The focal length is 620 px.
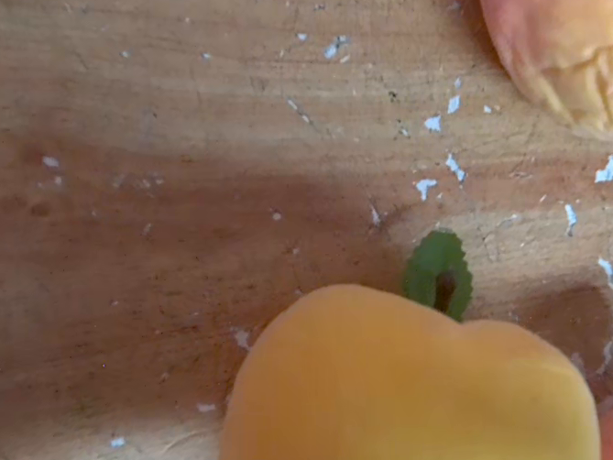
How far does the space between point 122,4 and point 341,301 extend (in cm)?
8.8

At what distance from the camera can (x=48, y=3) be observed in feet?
0.498

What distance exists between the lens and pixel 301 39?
6.47 inches

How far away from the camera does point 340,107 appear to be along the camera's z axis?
6.54 inches

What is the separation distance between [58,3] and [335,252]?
0.082 m

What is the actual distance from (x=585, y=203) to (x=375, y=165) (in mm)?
70

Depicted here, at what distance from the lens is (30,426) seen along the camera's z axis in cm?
14.8

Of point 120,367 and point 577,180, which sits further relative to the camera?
point 577,180

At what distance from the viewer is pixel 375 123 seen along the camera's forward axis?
168 mm

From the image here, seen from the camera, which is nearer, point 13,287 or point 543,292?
point 13,287

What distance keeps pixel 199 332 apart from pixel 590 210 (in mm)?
122

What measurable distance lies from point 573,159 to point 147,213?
0.406 feet

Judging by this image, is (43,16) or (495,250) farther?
(495,250)

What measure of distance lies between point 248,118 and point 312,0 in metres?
0.034

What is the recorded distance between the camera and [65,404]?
5.88 inches

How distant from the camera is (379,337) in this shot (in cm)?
10.4

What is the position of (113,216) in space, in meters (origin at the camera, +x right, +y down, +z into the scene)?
(-0.043, -0.002, 0.153)

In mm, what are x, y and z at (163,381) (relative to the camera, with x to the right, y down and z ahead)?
(-33, 35, 154)

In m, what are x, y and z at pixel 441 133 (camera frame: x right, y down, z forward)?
(0.039, -0.025, 0.173)

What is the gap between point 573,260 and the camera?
0.182 metres

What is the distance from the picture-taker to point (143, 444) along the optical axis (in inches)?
6.02
